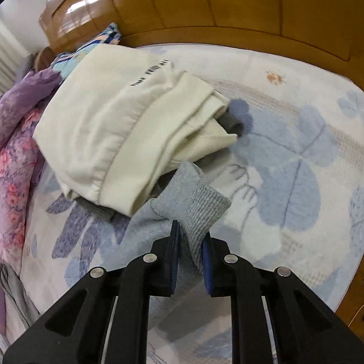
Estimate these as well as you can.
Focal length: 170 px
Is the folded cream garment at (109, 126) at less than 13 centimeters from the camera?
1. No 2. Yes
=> 1
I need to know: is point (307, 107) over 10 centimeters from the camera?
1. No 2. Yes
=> 2
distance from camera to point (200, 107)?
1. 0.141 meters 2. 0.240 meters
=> 2
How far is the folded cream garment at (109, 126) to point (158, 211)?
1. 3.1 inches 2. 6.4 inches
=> 2
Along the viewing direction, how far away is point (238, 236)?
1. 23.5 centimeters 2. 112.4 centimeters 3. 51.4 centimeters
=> 1
